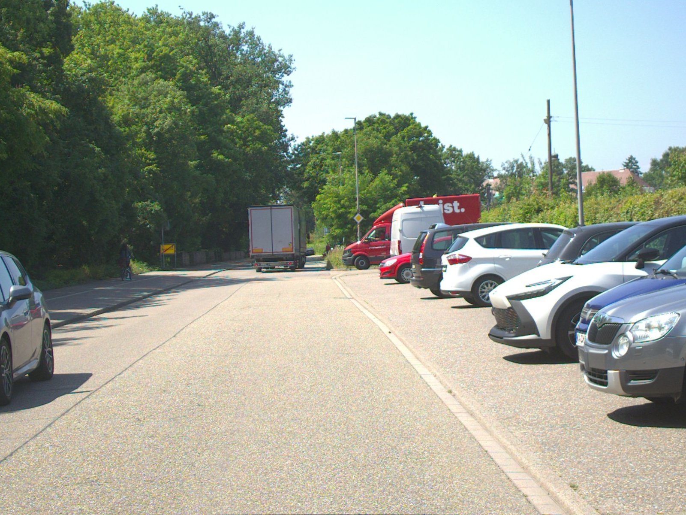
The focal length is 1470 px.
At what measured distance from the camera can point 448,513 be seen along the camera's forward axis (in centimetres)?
841

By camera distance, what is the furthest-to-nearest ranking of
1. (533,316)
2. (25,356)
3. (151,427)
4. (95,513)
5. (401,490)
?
1. (533,316)
2. (25,356)
3. (151,427)
4. (401,490)
5. (95,513)

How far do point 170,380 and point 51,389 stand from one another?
52.3 inches

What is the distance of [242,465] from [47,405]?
456 cm

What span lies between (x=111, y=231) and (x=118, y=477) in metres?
65.6

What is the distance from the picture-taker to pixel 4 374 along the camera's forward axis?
1402 centimetres

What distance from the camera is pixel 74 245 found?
64.9 m

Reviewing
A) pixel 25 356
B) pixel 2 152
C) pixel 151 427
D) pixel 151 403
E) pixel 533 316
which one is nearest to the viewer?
pixel 151 427

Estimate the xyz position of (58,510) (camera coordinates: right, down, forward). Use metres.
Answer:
(-1.62, 1.43, 8.36)

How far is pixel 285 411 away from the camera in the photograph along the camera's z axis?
1314 centimetres

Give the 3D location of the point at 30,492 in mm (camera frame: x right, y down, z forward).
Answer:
(-1880, 1404, 8815)

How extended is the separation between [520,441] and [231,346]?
10107mm

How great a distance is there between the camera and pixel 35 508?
8.50m

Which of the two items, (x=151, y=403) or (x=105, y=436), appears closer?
(x=105, y=436)

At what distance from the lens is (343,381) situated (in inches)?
624

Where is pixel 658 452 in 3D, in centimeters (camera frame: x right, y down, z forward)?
(219, 134, 1022)

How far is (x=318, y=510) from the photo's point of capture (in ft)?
27.4

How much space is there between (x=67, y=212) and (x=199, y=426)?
50900 millimetres

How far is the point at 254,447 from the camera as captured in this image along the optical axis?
433 inches

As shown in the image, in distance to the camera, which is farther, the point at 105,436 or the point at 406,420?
the point at 406,420

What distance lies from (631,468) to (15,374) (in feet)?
22.3

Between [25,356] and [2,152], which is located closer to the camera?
[25,356]

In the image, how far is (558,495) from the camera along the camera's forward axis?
29.6 ft
